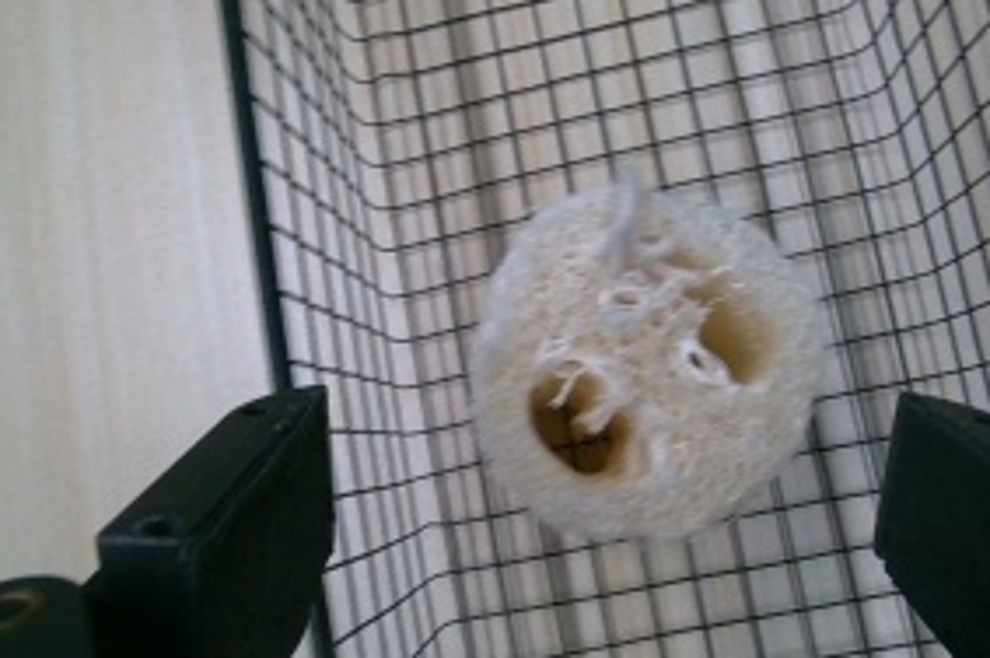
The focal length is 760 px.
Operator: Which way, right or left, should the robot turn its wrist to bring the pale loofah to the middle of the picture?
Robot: right
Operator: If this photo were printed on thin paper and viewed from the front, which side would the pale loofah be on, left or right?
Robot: right
